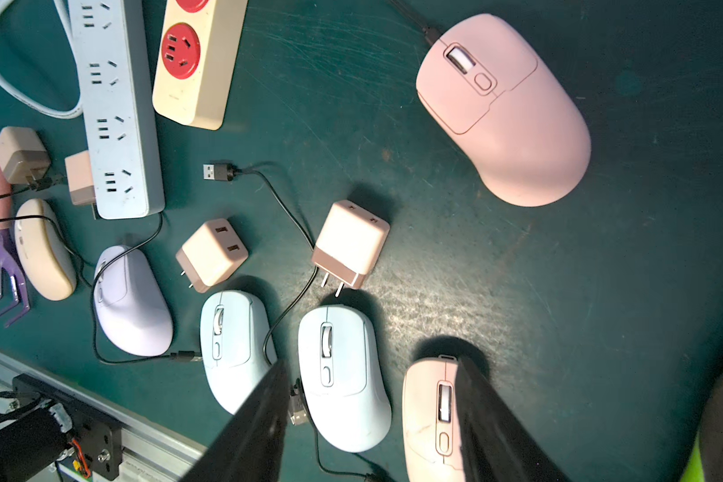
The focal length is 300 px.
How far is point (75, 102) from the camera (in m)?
0.313
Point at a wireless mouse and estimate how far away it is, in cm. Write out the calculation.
Position in the image: (506, 109)
Edges: (444, 33), (568, 193)
Size in pixels = sqrt((568 - 444)^2 + (193 - 33)^2) = 202 px
True size ≈ 10.8 cm
Depth = focal length * true size / size in pixels = 300 * 10.8 / 202 = 16.0 cm
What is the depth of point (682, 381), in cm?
17.0
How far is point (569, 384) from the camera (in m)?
0.190
